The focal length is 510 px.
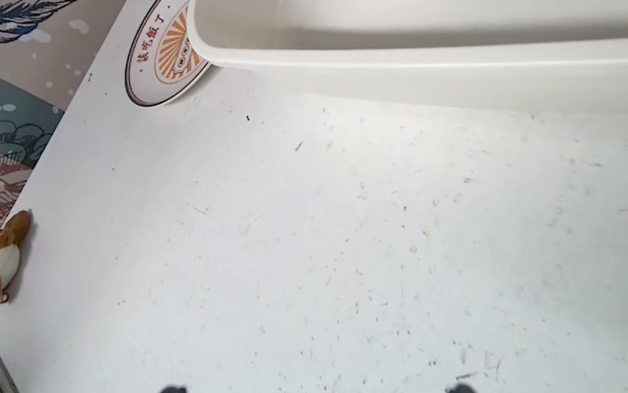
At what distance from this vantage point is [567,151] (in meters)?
0.264

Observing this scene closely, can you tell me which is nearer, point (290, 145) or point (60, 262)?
point (290, 145)

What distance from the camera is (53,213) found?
58.0cm

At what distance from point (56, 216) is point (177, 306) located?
0.835ft

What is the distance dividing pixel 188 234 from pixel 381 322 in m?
0.194

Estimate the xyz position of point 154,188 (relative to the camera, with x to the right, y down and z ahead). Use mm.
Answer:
(-148, -9, 477)

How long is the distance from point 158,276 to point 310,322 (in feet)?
0.535

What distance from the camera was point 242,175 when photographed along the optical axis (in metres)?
0.411

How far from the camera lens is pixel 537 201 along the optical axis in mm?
267

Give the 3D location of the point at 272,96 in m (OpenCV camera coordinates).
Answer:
(-0.035, -0.080, 0.420)

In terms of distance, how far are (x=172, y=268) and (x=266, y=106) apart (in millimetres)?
145

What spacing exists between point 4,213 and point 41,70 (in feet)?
0.637

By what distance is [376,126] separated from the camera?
0.345m

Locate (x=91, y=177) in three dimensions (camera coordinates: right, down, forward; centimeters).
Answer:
(-24.3, -2.2, 55.9)

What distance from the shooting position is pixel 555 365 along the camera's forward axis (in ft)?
0.791

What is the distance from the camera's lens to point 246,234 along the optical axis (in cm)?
38.7

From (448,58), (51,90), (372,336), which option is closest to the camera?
(448,58)

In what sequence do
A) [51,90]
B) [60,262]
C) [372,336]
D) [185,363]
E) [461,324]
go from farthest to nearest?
[51,90] > [60,262] > [185,363] > [372,336] > [461,324]

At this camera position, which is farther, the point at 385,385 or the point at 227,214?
the point at 227,214

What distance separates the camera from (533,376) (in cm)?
24.5

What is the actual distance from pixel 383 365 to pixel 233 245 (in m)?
0.149

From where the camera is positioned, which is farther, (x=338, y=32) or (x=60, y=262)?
(x=60, y=262)

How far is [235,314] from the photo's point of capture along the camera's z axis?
0.368 m
